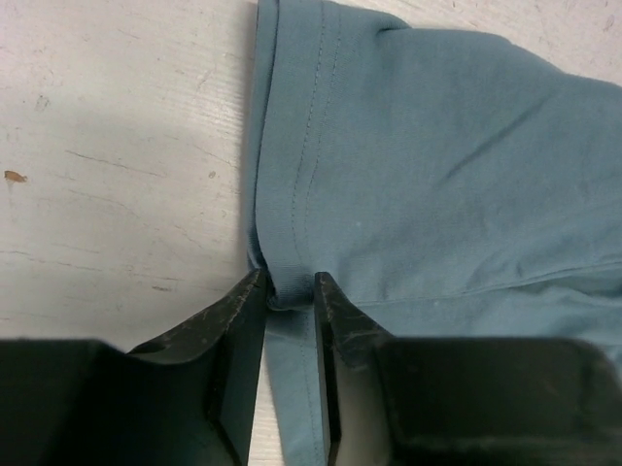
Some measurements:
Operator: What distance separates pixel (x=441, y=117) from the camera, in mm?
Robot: 169
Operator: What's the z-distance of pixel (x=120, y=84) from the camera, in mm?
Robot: 141
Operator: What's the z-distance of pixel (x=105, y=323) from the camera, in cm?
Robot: 15.7
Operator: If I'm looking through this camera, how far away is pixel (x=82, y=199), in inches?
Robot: 5.7
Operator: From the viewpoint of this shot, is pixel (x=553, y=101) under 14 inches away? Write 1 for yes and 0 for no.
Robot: 1
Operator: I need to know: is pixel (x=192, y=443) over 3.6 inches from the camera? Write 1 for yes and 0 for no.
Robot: 0
